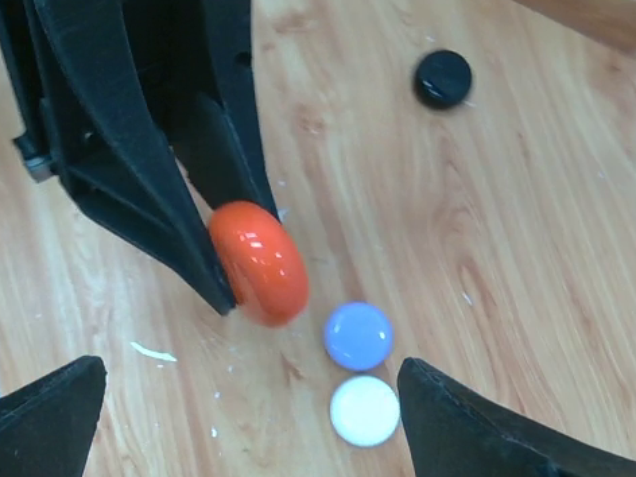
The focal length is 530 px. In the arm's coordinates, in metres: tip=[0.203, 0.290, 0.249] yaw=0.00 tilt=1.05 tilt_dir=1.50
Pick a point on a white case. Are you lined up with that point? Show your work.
White case: pixel (367, 408)
Going straight down, the gripper lands at: (225, 387)
Offset right in the image ≈ 0.099 m
Offset up in the image ≈ -0.015 m
Image right, in the arm's axes = (cos(yaw), sin(yaw)) = (cos(0.00), sin(0.00)) = (1.000, 0.000)
Image up, in the arm's axes = (-sin(yaw), cos(yaw)) = (0.000, 1.000)
Move = offset right × image right + offset up × image up = 0.099 × (1.000, 0.000) + (-0.015) × (0.000, 1.000) = (0.099, -0.015) m
Goal = tip + move = (0.203, 0.290) + (0.099, -0.015) = (0.302, 0.275) m
Distance to move = √(0.099² + (-0.015)²) = 0.100 m
Lined up (within 0.02 m)? 0.100 ≥ 0.02, so no
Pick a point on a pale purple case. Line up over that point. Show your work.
Pale purple case: pixel (357, 336)
Going straight down, the gripper lands at: (225, 387)
Offset right in the image ≈ 0.093 m
Offset up in the image ≈ 0.036 m
Image right, in the arm's axes = (cos(yaw), sin(yaw)) = (cos(0.00), sin(0.00)) = (1.000, 0.000)
Image up, in the arm's axes = (-sin(yaw), cos(yaw)) = (0.000, 1.000)
Move = offset right × image right + offset up × image up = 0.093 × (1.000, 0.000) + 0.036 × (0.000, 1.000) = (0.093, 0.036) m
Goal = tip + move = (0.203, 0.290) + (0.093, 0.036) = (0.296, 0.326) m
Distance to move = √(0.093² + 0.036²) = 0.100 m
Lined up already (within 0.02 m)? 0.100 ≥ 0.02, so no
